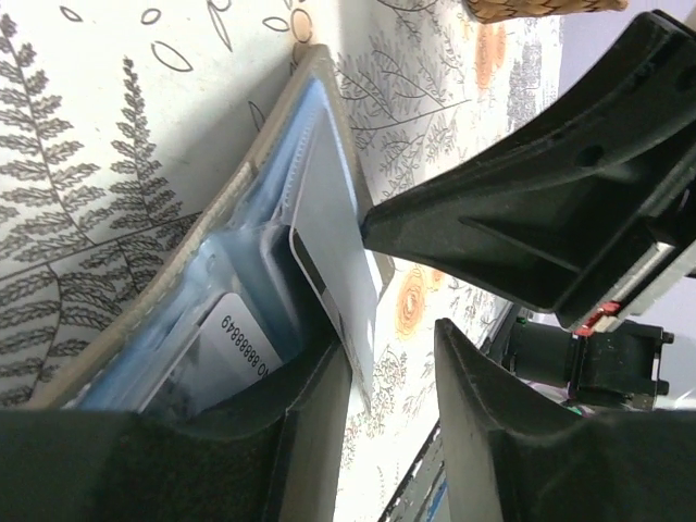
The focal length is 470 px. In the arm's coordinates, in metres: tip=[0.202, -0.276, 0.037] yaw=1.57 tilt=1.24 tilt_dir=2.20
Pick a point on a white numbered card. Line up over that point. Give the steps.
White numbered card: pixel (223, 350)
Where the gripper would land: (313, 310)
Offset right in the image ~ -0.057 m
Offset up in the image ~ 0.014 m (measured parallel to the ground, though from here the point appears below the landing spot)
Image right, in the arm's axes = (cos(yaw), sin(yaw)) = (cos(1.57), sin(1.57)) = (0.001, 1.000)
Image up, in the arm's axes = (-sin(yaw), cos(yaw)) = (-1.000, 0.001)
Move = offset right * image right + offset up * image up = -0.057 * (0.001, 1.000) + 0.014 * (-1.000, 0.001) = (-0.014, -0.057) m
Target = tip + move = (0.202, -0.276) + (-0.014, -0.057) = (0.188, -0.333) m
Distance to move = sqrt((-0.014)**2 + (-0.057)**2) = 0.059 m
Already lined up (within 0.02 m)? 0.059 >= 0.02, so no
